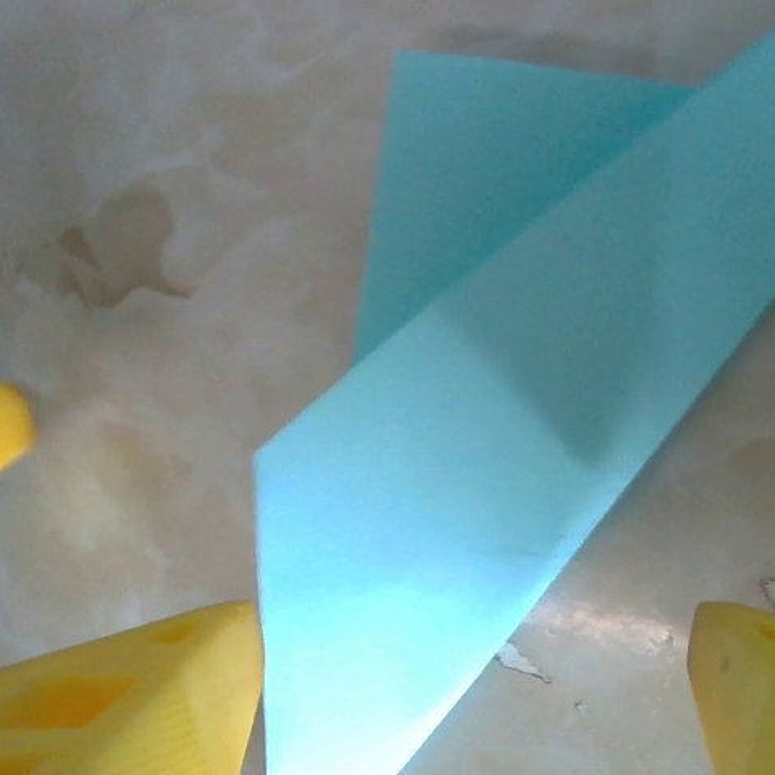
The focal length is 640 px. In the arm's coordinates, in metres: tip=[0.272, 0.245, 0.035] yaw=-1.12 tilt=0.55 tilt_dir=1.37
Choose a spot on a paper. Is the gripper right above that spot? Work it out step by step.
Paper: pixel (586, 234)
Spot straight below the gripper: (521, 589)
Gap right in the picture ≈ 0.013 m
Gap up in the picture ≈ 0.057 m
Picture right, in the arm's axes = (cos(yaw), sin(yaw)) = (cos(-1.12), sin(-1.12)) = (0.436, -0.900)
Picture up, in the arm's axes = (-sin(yaw), cos(yaw)) = (0.900, 0.436)
Move = gap right × picture right + gap up × picture up = 0.013 × (0.436, -0.900) + 0.057 × (0.900, 0.436) = (0.057, 0.013) m
Target = tip + move = (0.272, 0.245) + (0.057, 0.013) = (0.329, 0.258) m
Length of the move = √(0.057² + 0.013²) = 0.058 m
Lined up (within 0.02 m)? 0.058 ≥ 0.02, so no
